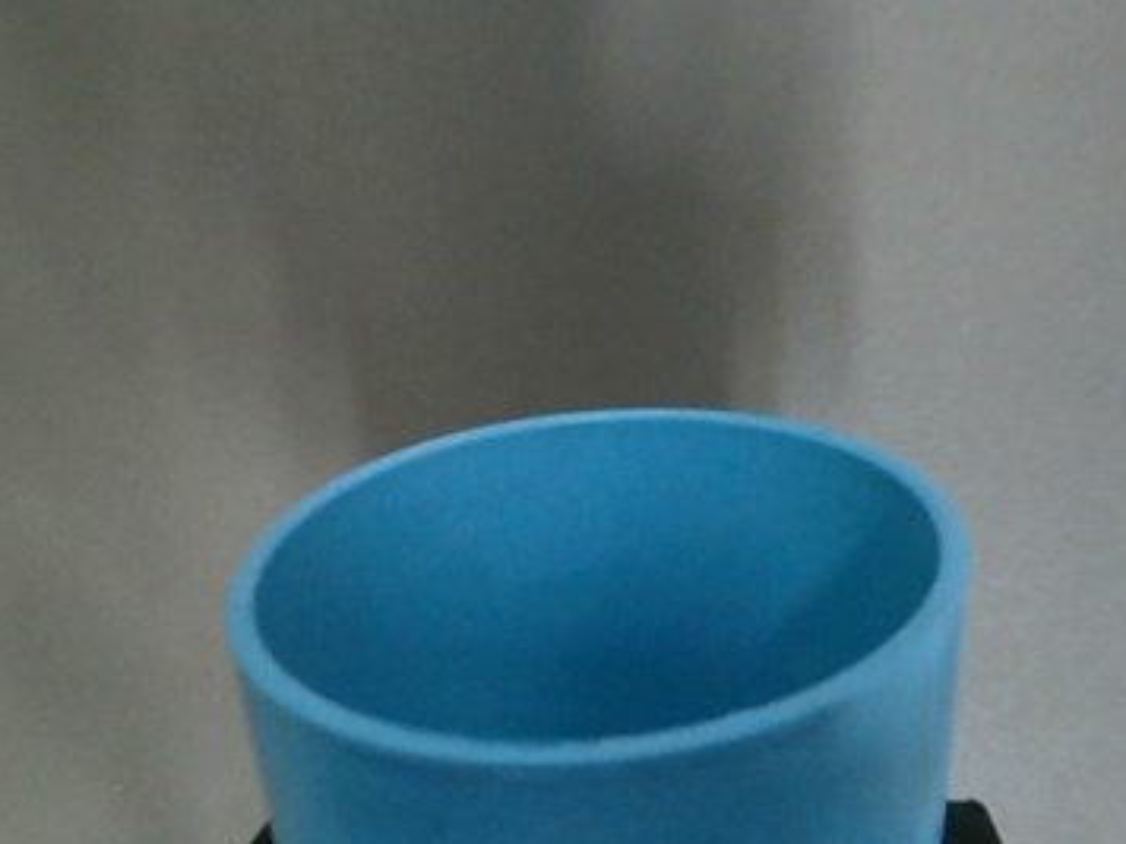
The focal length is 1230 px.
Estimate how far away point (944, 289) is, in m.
0.217
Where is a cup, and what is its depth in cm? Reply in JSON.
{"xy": [596, 681], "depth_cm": 18.6}
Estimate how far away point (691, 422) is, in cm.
16.7
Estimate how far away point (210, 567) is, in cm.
22.0
